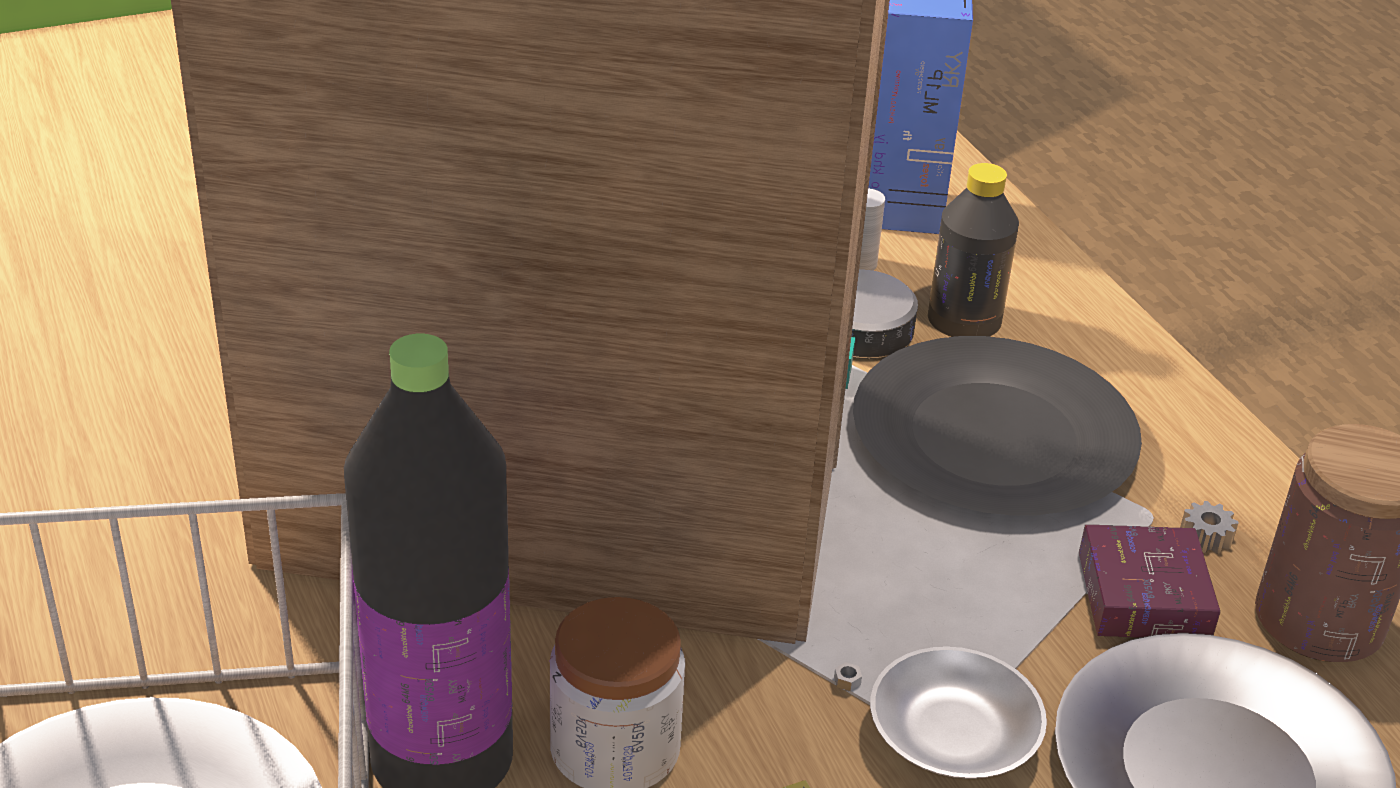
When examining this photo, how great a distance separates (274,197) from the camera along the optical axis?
1108 mm

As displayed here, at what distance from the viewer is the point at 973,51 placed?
3740 millimetres

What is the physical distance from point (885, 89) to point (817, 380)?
1.754 ft

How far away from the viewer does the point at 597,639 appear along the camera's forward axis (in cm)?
112.4

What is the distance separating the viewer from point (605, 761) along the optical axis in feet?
3.715

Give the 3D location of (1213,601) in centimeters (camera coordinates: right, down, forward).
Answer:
(34.4, 13.9, 127.1)

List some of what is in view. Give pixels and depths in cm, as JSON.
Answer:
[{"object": "box", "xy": [1147, 581], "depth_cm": 128.4}, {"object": "bottle", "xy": [431, 580], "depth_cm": 102.8}]

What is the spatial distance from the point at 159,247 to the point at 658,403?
25.08 inches

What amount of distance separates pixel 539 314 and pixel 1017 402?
49.0cm

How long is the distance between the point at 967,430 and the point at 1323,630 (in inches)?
12.27

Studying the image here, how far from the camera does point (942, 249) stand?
1.520 m

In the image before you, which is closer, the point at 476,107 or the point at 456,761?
the point at 476,107

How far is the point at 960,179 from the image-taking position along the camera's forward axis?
68.97 inches

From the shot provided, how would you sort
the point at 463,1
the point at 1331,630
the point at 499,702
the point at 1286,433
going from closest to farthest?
the point at 463,1
the point at 499,702
the point at 1331,630
the point at 1286,433

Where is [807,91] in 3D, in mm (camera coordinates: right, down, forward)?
(57, -162, 1013)

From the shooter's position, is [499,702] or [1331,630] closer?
[499,702]

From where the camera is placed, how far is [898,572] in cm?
132.2

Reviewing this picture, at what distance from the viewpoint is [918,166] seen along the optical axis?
1635 mm
